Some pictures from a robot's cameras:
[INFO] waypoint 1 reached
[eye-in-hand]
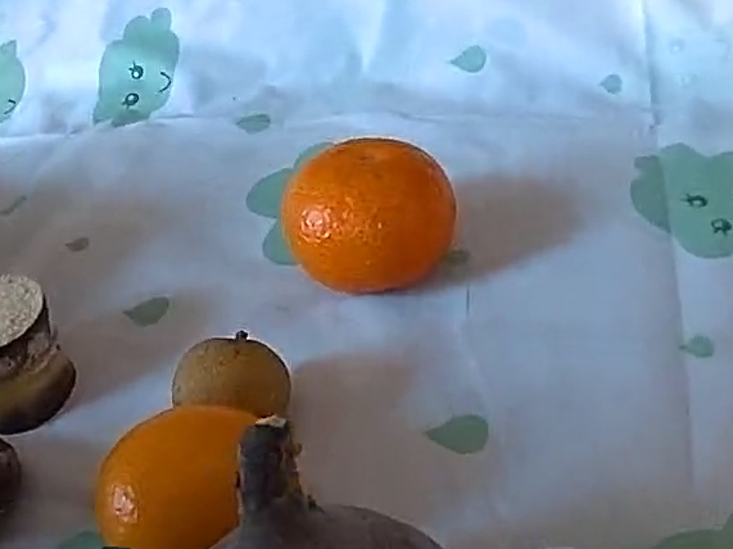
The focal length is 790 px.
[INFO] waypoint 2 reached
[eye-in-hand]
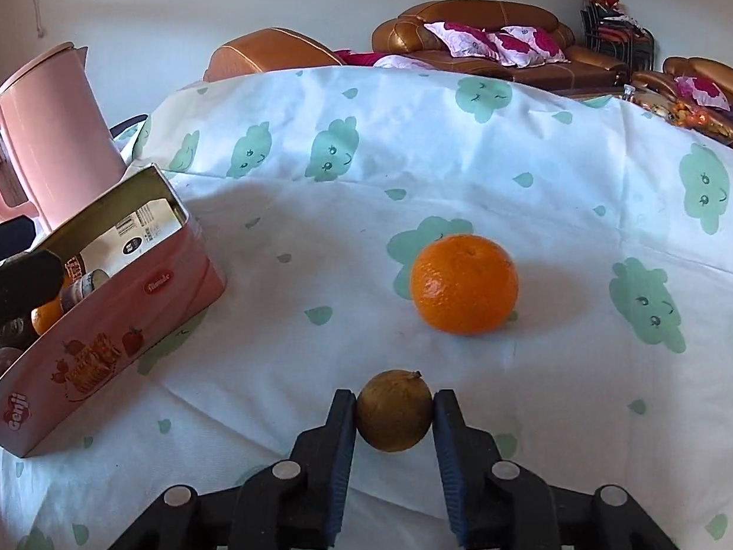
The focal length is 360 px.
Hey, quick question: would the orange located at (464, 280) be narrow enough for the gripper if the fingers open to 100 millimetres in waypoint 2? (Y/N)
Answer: Y
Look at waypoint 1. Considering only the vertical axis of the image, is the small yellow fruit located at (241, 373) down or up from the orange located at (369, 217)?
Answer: down
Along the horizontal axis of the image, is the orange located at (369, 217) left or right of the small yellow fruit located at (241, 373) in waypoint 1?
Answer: right
